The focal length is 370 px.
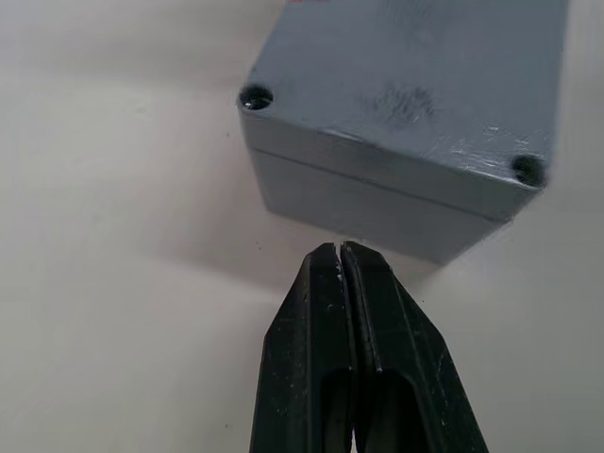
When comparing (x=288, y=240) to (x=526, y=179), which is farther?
(x=288, y=240)

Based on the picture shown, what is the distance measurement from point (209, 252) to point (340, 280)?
7.1 centimetres

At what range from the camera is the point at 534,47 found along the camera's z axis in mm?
97

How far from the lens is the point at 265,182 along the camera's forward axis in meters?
0.12

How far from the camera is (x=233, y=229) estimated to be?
135mm

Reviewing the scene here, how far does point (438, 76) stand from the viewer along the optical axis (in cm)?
9.2

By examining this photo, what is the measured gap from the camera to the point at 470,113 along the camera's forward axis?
0.09m

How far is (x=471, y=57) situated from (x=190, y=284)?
0.11m

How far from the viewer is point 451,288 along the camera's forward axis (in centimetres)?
13.1

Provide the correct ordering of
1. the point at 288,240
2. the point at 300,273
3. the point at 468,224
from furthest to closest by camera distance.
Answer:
the point at 288,240 → the point at 468,224 → the point at 300,273

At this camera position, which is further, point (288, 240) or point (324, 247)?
point (288, 240)

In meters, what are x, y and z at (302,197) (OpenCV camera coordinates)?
(0.000, -0.009, 0.118)

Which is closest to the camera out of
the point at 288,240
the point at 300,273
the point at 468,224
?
the point at 300,273

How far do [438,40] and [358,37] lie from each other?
0.070 ft

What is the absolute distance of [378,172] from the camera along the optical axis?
0.09 metres

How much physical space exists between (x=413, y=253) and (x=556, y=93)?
0.06 m

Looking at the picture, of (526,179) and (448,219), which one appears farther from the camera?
(448,219)

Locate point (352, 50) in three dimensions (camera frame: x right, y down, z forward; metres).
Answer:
(0.013, -0.046, 0.096)

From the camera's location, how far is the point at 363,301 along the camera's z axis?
2.64 inches

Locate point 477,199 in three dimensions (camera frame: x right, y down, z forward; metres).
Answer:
(0.043, -0.007, 0.090)

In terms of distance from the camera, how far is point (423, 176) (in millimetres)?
88

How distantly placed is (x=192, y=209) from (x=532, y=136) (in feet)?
0.36
